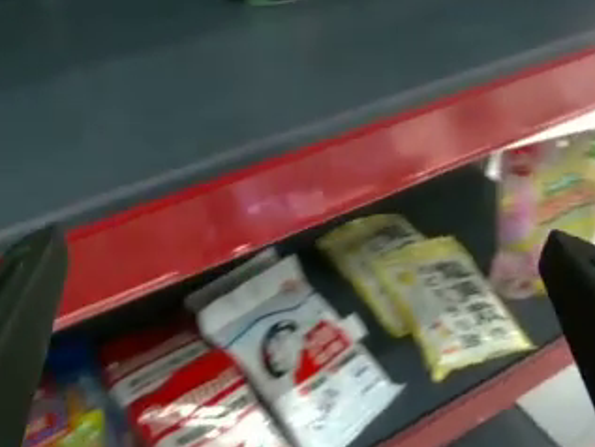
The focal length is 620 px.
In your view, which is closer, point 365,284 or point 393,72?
point 393,72

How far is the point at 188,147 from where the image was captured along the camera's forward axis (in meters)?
0.309

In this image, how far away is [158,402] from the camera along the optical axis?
1.957 feet

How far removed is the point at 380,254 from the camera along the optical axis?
78.4 centimetres

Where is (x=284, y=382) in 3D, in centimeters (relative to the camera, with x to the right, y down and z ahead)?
(-1.5, 16.5, 62.3)

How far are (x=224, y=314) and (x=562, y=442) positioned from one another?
752 millimetres

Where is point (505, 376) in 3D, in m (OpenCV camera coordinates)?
(0.230, 0.172, 0.684)

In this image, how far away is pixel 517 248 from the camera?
72.4 centimetres

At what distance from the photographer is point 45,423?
0.579m

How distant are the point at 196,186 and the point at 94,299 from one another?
0.231ft

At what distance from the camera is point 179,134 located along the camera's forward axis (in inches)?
12.56

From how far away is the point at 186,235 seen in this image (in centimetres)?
29.0

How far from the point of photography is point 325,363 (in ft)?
2.115

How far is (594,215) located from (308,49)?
496 mm

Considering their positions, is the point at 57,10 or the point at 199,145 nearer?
the point at 199,145

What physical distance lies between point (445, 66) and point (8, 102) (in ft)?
0.824

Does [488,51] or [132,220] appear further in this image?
[488,51]

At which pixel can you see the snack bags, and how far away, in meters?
(291, 361), 0.636 meters
